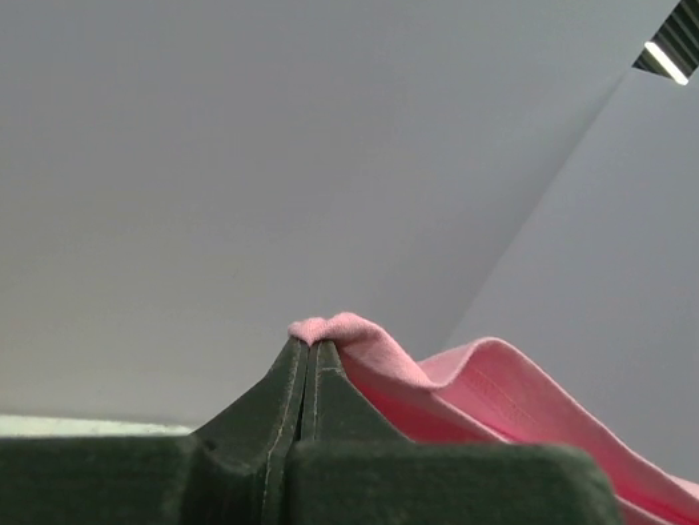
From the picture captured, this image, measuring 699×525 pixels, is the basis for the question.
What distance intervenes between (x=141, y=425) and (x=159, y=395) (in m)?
0.066

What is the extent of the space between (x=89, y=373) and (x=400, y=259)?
1.856 feet

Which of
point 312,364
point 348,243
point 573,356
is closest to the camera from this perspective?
point 312,364

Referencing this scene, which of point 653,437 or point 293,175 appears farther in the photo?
point 653,437

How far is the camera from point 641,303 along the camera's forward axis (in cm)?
93.6

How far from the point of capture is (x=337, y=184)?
0.828 meters

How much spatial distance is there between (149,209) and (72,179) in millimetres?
105

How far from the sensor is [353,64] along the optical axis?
73.4 cm

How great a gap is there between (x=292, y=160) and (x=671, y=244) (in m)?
0.674

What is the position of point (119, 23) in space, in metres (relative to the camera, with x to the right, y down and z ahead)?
(-0.262, -0.271, 0.589)

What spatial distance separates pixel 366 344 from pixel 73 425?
86.0cm

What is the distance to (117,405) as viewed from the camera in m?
0.876

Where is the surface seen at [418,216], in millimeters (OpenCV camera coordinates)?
(122, -81, 933)

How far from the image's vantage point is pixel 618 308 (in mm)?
954

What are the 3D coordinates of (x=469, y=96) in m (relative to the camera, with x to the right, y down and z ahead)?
(0.190, -0.263, 0.843)

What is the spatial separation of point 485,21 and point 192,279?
1.926ft

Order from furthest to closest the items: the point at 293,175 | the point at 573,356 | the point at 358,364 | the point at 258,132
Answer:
the point at 573,356
the point at 293,175
the point at 258,132
the point at 358,364

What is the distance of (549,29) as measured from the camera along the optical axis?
84.1 cm

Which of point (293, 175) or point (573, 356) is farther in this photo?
point (573, 356)

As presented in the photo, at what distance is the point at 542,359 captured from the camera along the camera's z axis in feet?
3.352

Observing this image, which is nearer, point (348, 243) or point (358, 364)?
point (358, 364)

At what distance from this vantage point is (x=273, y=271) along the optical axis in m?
0.865

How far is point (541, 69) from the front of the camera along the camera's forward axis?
0.877m
